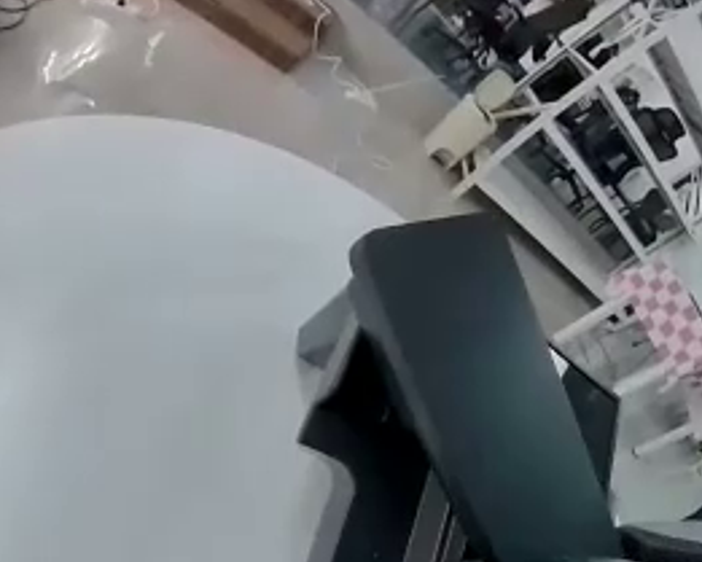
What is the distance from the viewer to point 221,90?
1.56m

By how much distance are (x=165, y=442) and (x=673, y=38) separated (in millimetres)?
2392

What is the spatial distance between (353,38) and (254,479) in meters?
2.56

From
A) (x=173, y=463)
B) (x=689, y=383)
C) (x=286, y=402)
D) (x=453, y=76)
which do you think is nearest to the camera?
(x=173, y=463)

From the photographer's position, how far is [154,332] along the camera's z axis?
175 millimetres

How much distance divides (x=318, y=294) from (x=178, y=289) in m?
0.07

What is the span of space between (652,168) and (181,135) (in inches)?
98.68

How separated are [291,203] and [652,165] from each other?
7.981ft

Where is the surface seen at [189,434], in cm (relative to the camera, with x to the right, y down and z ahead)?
(-6.4, 5.5, 15.7)

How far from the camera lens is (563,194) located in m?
3.29

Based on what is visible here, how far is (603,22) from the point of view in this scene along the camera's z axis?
199.2 centimetres

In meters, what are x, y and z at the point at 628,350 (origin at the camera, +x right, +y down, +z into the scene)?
(2.159, 0.501, 2.673)

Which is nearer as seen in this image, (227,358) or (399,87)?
(227,358)

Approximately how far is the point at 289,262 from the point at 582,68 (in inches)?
97.03

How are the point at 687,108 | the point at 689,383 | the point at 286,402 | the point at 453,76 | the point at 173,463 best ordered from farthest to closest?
the point at 453,76 → the point at 687,108 → the point at 689,383 → the point at 286,402 → the point at 173,463

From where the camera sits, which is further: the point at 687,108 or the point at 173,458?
the point at 687,108

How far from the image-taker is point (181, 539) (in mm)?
132

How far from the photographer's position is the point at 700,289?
1531mm

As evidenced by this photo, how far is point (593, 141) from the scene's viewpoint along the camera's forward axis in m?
2.67

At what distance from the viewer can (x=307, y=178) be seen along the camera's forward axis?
0.982ft

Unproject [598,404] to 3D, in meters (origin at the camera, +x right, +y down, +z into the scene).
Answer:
(0.097, 0.048, 0.136)

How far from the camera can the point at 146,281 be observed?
0.19m
